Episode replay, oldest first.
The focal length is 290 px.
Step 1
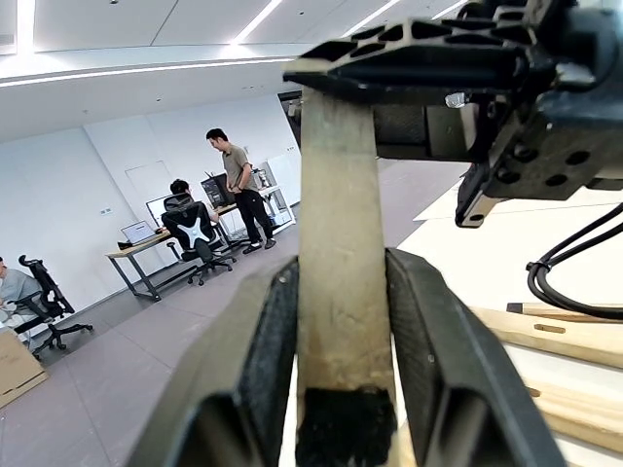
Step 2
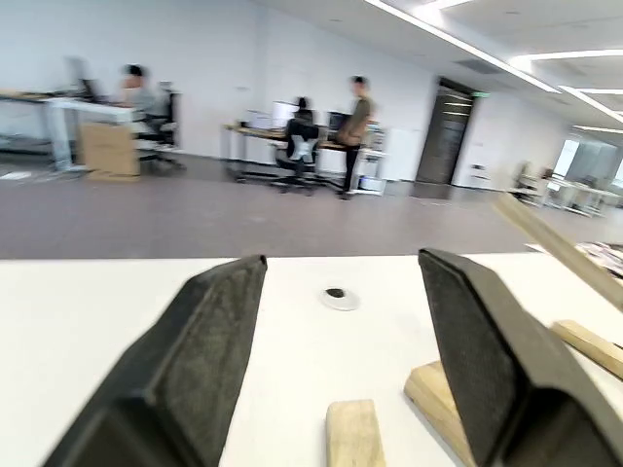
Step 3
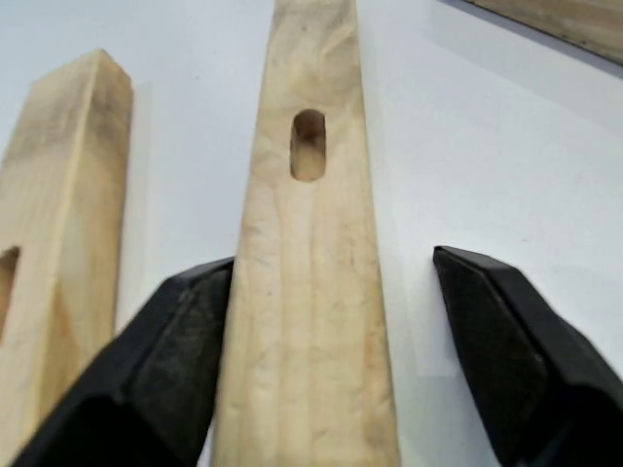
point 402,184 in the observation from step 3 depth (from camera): 0.115m
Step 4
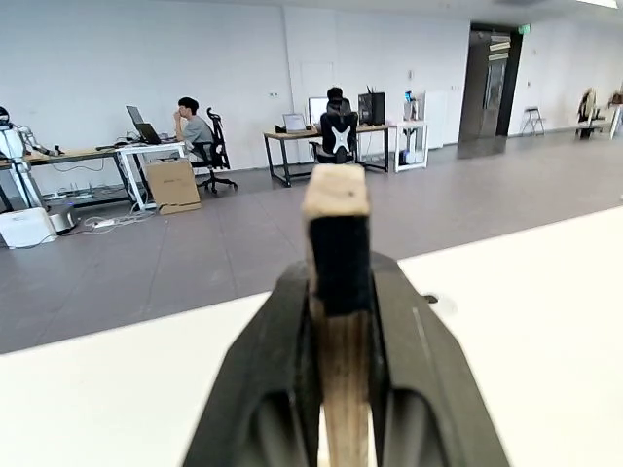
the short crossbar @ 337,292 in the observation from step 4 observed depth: 0.065m
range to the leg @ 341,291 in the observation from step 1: 0.085m
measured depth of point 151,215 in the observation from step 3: 0.123m
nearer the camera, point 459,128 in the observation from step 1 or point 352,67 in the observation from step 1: Point 352,67 in the observation from step 1
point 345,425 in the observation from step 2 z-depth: 0.236m
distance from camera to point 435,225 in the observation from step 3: 0.106m
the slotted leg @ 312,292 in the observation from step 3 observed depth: 0.073m
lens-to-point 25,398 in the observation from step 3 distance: 0.076m
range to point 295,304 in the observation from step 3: 0.072m
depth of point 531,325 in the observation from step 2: 0.059m
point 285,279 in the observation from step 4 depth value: 0.078m
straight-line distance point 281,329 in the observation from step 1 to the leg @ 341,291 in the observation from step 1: 0.022m
